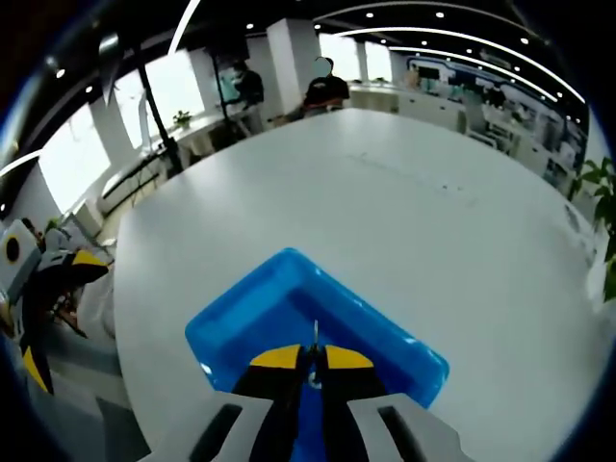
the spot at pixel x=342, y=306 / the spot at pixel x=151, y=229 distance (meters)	0.437
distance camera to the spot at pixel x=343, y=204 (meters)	0.306
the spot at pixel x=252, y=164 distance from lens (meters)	0.475
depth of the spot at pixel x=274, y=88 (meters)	3.296
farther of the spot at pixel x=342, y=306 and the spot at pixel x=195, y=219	spot at pixel x=195, y=219
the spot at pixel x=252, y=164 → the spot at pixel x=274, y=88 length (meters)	4.271
